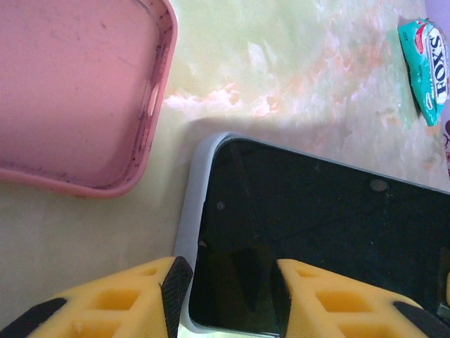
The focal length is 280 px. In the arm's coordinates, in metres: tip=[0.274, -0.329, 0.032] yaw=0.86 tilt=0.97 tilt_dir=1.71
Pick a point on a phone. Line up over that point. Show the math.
Phone: pixel (264, 203)
Spot straight below the gripper: (218, 253)
Gap right in the picture ≈ 0.018 m
Gap up in the picture ≈ 0.018 m
Picture right, in the arm's axes = (cos(yaw), sin(yaw)) = (cos(0.86), sin(0.86)) = (0.652, 0.758)
Picture up, in the arm's axes = (-sin(yaw), cos(yaw)) = (-0.758, 0.652)
Move = gap right * picture right + gap up * picture up = 0.018 * (0.652, 0.758) + 0.018 * (-0.758, 0.652) = (-0.002, 0.025) m
Goal = tip + move = (0.274, -0.329) + (-0.002, 0.025) = (0.272, -0.304) m
Distance to move = sqrt((-0.002)^2 + 0.025^2) = 0.025 m
Already lined up (within 0.02 m)? 0.025 >= 0.02, so no
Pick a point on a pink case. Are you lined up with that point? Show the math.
Pink case: pixel (85, 63)
Spot straight below the gripper: (218, 253)
Gap right in the picture ≈ -0.047 m
Gap up in the picture ≈ 0.059 m
Picture right, in the arm's axes = (cos(yaw), sin(yaw)) = (cos(0.86), sin(0.86)) = (0.652, 0.758)
Picture up, in the arm's axes = (-sin(yaw), cos(yaw)) = (-0.758, 0.652)
Move = gap right * picture right + gap up * picture up = -0.047 * (0.652, 0.758) + 0.059 * (-0.758, 0.652) = (-0.075, 0.003) m
Goal = tip + move = (0.274, -0.329) + (-0.075, 0.003) = (0.199, -0.326) m
Distance to move = sqrt((-0.075)^2 + 0.003^2) = 0.075 m
Lined up (within 0.02 m)? 0.075 >= 0.02, so no
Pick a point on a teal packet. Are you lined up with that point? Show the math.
Teal packet: pixel (422, 39)
Spot straight below the gripper: (218, 253)
Gap right in the picture ≈ 0.324 m
Gap up in the picture ≈ 0.233 m
Picture right, in the arm's axes = (cos(yaw), sin(yaw)) = (cos(0.86), sin(0.86)) = (0.652, 0.758)
Picture up, in the arm's axes = (-sin(yaw), cos(yaw)) = (-0.758, 0.652)
Move = gap right * picture right + gap up * picture up = 0.324 * (0.652, 0.758) + 0.233 * (-0.758, 0.652) = (0.035, 0.398) m
Goal = tip + move = (0.274, -0.329) + (0.035, 0.398) = (0.309, 0.069) m
Distance to move = sqrt(0.035^2 + 0.398^2) = 0.400 m
Lined up (within 0.02 m)? 0.400 >= 0.02, so no
